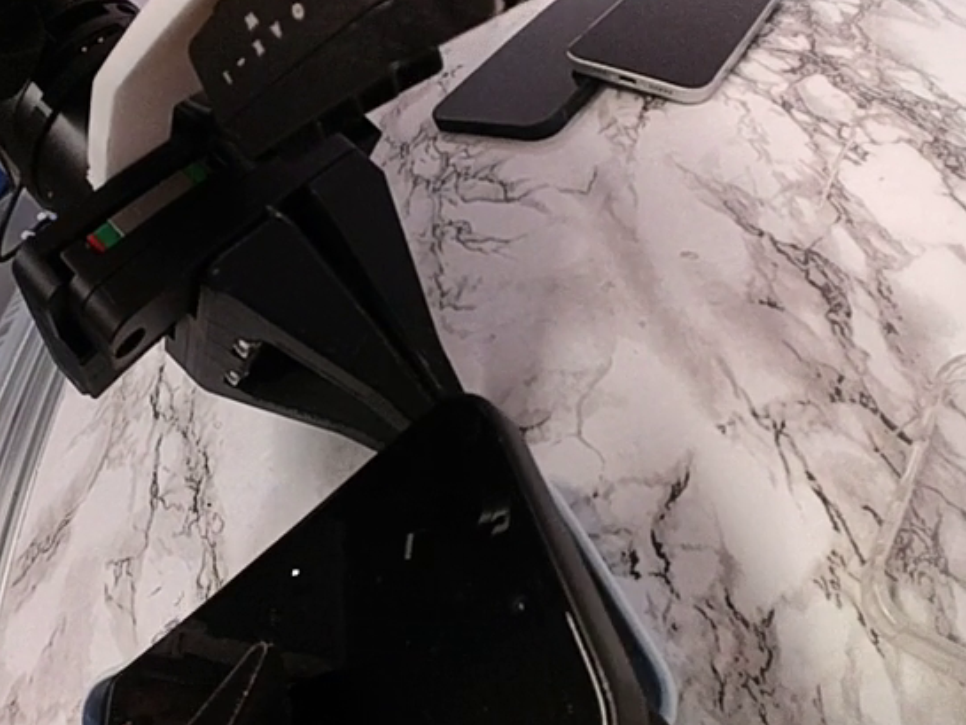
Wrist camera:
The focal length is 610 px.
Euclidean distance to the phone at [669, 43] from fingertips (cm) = 27.0
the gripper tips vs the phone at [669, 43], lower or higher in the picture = lower
